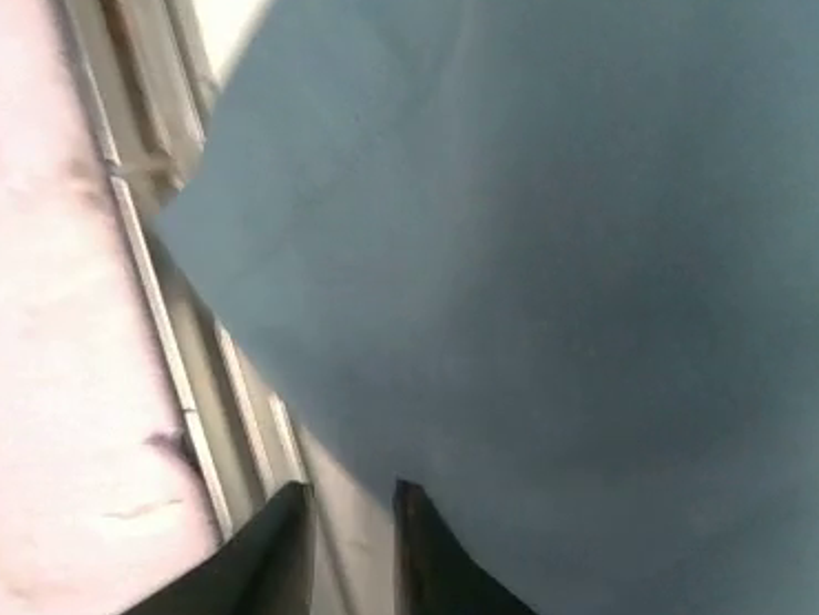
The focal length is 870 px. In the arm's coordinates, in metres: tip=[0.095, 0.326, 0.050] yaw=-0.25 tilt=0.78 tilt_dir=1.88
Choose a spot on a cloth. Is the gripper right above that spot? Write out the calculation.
Cloth: pixel (643, 202)
Spot straight below the gripper: (441, 446)
Error right in the image: about 0.038 m
Error up in the image: about 0.050 m
Image right, in the arm's axes = (cos(yaw), sin(yaw)) = (cos(-0.25), sin(-0.25)) = (0.969, -0.247)
Image up, in the arm's axes = (-sin(yaw), cos(yaw)) = (0.247, 0.969)
Move = error right * image right + error up * image up = 0.038 * (0.969, -0.247) + 0.050 * (0.247, 0.969) = (0.049, 0.039) m
Goal = tip + move = (0.095, 0.326) + (0.049, 0.039) = (0.144, 0.365) m
Length of the move = sqrt(0.049^2 + 0.039^2) = 0.063 m
Lined up (within 0.02 m)? 0.063 >= 0.02, so no
